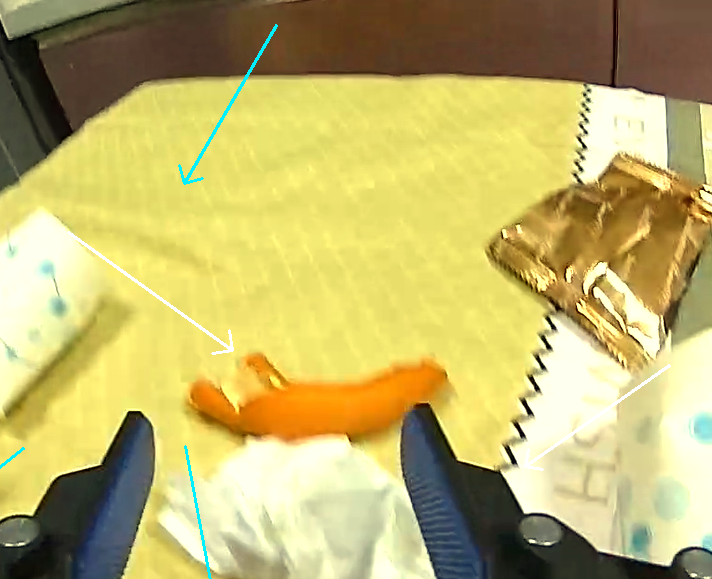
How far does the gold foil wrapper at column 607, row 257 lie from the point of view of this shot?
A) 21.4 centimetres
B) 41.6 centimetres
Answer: A
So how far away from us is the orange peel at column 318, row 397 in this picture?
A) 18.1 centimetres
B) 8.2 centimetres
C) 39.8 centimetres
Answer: A
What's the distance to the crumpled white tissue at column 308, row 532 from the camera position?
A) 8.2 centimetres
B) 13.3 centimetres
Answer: B
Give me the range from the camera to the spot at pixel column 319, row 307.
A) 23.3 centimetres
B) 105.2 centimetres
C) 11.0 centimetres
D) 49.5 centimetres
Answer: A
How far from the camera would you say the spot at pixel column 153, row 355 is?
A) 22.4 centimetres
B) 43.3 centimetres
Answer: A
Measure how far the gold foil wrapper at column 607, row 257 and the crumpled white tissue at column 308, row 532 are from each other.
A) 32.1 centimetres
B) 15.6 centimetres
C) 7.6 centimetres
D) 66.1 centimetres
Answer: B
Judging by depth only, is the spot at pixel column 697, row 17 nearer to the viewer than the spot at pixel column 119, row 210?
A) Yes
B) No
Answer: B
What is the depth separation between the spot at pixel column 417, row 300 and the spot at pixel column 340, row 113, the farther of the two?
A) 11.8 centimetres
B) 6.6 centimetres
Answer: A
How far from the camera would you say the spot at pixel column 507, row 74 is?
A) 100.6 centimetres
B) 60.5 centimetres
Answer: B
